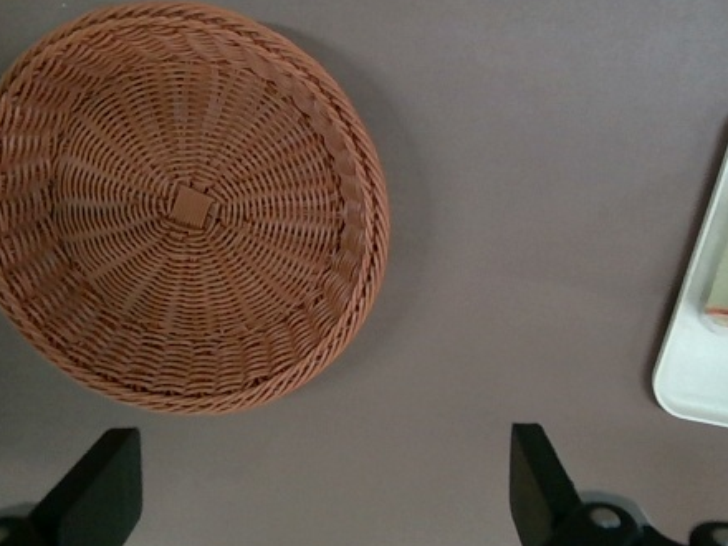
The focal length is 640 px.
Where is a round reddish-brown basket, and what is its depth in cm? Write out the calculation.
Location: (174, 191)
Opposite edges: (177, 2), (177, 411)
Span in the image = 411 − 2 = 409 px
Real span ≈ 28.9 cm
Distance = focal length × real span / span in the image = 640 × 28.9 / 409 = 45.2 cm
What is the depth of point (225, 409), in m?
0.468
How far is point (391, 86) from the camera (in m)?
0.473
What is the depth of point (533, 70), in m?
0.472
